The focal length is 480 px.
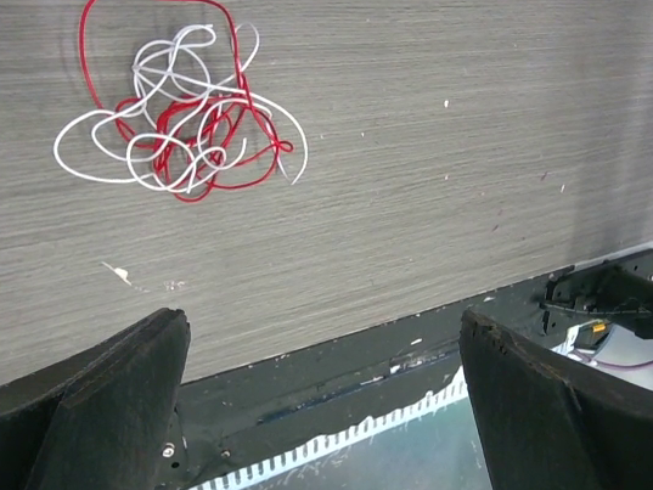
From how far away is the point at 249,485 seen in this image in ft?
1.380

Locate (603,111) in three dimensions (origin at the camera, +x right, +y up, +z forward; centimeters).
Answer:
(27.9, 13.4, 47.6)

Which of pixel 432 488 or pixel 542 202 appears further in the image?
pixel 432 488

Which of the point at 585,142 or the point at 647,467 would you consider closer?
the point at 647,467

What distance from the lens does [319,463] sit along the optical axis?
451mm

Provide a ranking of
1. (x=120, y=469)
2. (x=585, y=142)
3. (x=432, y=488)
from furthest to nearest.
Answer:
1. (x=432, y=488)
2. (x=585, y=142)
3. (x=120, y=469)

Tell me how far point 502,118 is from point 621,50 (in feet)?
0.519

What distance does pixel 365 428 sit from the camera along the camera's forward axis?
46.5 centimetres

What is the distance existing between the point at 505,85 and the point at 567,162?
12.4cm

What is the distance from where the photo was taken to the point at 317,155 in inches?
13.84

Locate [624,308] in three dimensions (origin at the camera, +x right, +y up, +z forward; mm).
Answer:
(333, -71, 523)

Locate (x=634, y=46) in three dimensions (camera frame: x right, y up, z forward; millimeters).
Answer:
(303, 195, 467)

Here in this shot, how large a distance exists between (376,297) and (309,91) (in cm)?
18.4

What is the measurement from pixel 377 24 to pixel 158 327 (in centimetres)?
29.0

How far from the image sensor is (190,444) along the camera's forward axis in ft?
1.242

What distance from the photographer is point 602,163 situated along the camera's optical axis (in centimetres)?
50.3

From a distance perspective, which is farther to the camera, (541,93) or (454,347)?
(454,347)

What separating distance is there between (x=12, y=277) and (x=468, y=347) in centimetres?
27.5

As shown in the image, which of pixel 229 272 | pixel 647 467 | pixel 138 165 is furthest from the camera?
pixel 229 272

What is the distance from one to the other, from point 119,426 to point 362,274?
315mm

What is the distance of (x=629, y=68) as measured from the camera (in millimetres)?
474

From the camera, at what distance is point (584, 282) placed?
54.4 centimetres

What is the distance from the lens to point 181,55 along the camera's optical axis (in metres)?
0.290
